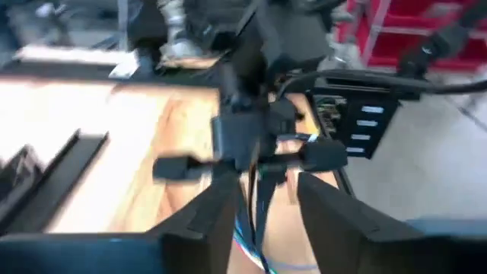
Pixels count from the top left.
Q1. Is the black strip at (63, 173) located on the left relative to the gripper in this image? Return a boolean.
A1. true

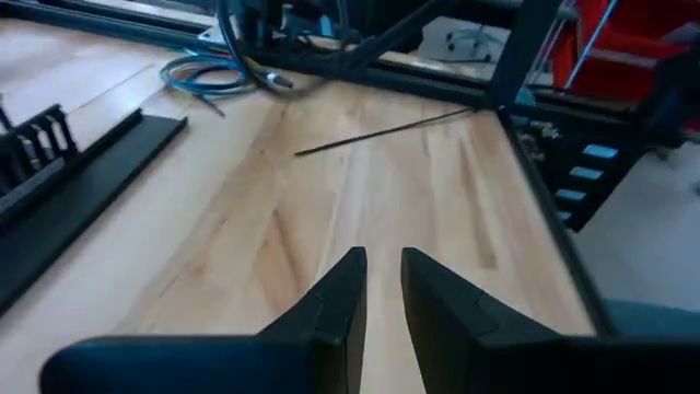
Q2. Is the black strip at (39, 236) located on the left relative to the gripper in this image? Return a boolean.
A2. true

